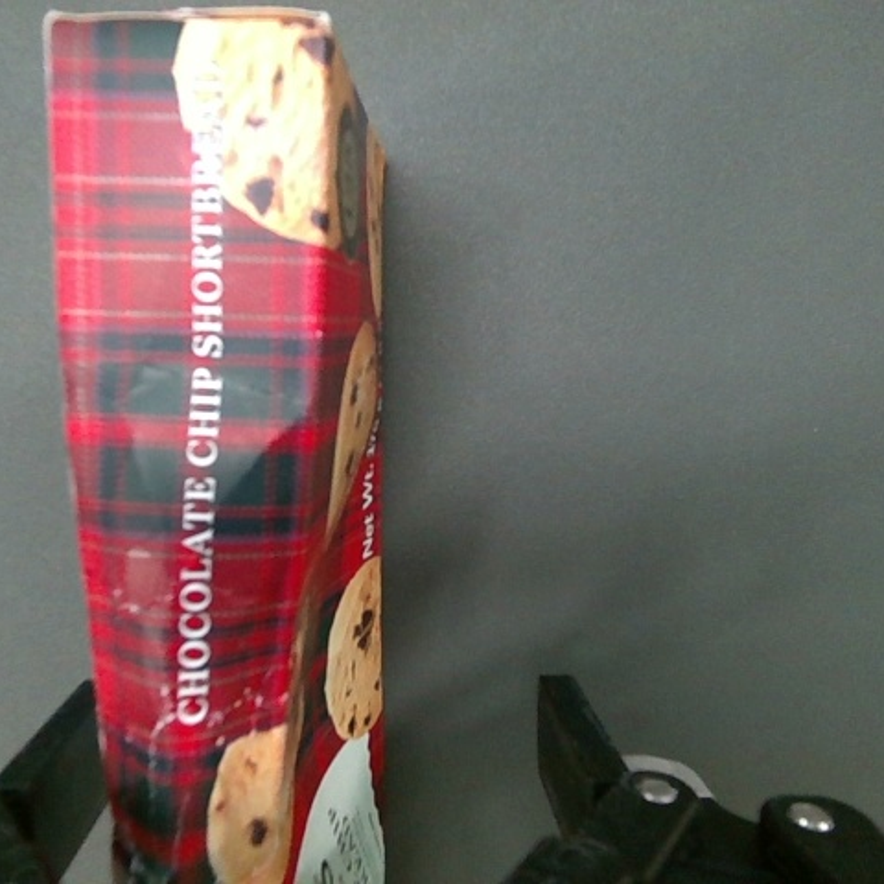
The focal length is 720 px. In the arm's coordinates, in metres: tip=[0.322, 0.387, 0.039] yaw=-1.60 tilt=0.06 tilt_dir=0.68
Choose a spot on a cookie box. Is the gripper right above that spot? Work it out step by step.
Cookie box: at (216, 500)
Where the gripper would land: (324, 680)
Error right in the picture ≈ -0.007 m
Error up in the picture ≈ 0.053 m
Picture right, in the arm's axes = (cos(yaw), sin(yaw)) = (cos(-1.60), sin(-1.60)) = (-0.029, -1.000)
Picture up, in the arm's axes = (-sin(yaw), cos(yaw)) = (1.000, -0.029)
Move = error right * picture right + error up * picture up = -0.007 * (-0.029, -1.000) + 0.053 * (1.000, -0.029) = (0.053, 0.005) m
Goal = tip + move = (0.322, 0.387) + (0.053, 0.005) = (0.375, 0.392) m
Length of the move = sqrt(0.053^2 + 0.005^2) = 0.053 m
Lined up (within 0.02 m)? 0.053 >= 0.02, so no
